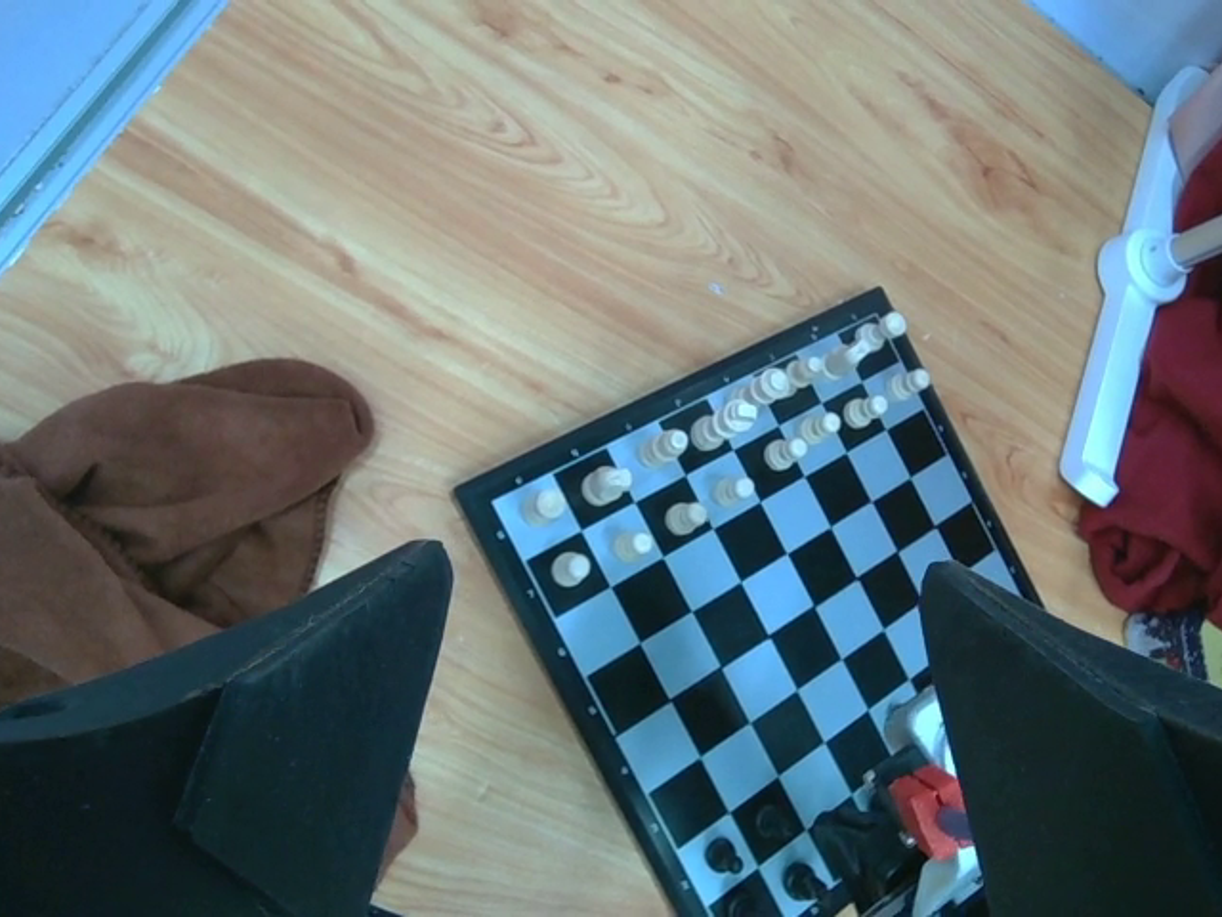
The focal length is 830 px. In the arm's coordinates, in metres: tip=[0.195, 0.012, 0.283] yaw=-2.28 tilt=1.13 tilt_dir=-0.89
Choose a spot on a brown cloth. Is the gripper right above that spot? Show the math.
Brown cloth: at (71, 545)
Going straight down, the gripper lands at: (489, 618)
Offset right in the picture ≈ -0.155 m
Offset up in the picture ≈ 0.018 m
Picture right, in the arm's axes = (cos(yaw), sin(yaw)) = (cos(-2.28), sin(-2.28)) = (-0.651, -0.759)
Picture up, in the arm's axes = (-sin(yaw), cos(yaw)) = (0.759, -0.651)
Move = offset right × picture right + offset up × picture up = -0.155 × (-0.651, -0.759) + 0.018 × (0.759, -0.651) = (0.115, 0.106) m
Target = tip + move = (0.195, 0.012) + (0.115, 0.106) = (0.310, 0.118) m
Length of the move = √(0.115² + 0.106²) = 0.156 m
Lined up (within 0.02 m)? 0.156 ≥ 0.02, so no
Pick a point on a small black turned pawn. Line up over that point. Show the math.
Small black turned pawn: at (802, 870)
Going straight down, the gripper lands at: (489, 618)
Offset right in the picture ≈ 0.162 m
Offset up in the picture ≈ -0.122 m
Picture right, in the arm's axes = (cos(yaw), sin(yaw)) = (cos(-2.28), sin(-2.28)) = (-0.651, -0.759)
Picture up, in the arm's axes = (-sin(yaw), cos(yaw)) = (0.759, -0.651)
Move = offset right × picture right + offset up × picture up = 0.162 × (-0.651, -0.759) + (-0.122) × (0.759, -0.651) = (-0.198, -0.044) m
Target = tip + move = (0.195, 0.012) + (-0.198, -0.044) = (-0.003, -0.032) m
Length of the move = √((-0.198)² + (-0.044)²) = 0.203 m
Already lined up (within 0.02 m)? 0.203 ≥ 0.02, so no
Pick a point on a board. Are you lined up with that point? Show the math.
Board: at (728, 650)
Going straight down, the gripper lands at: (489, 618)
Offset right in the picture ≈ 0.120 m
Offset up in the picture ≈ -0.013 m
Picture right, in the arm's axes = (cos(yaw), sin(yaw)) = (cos(-2.28), sin(-2.28)) = (-0.651, -0.759)
Picture up, in the arm's axes = (-sin(yaw), cos(yaw)) = (0.759, -0.651)
Move = offset right × picture right + offset up × picture up = 0.120 × (-0.651, -0.759) + (-0.013) × (0.759, -0.651) = (-0.088, -0.083) m
Target = tip + move = (0.195, 0.012) + (-0.088, -0.083) = (0.107, -0.071) m
Length of the move = √((-0.088)² + (-0.083)²) = 0.121 m
Lined up (within 0.02 m)? 0.121 ≥ 0.02, so no
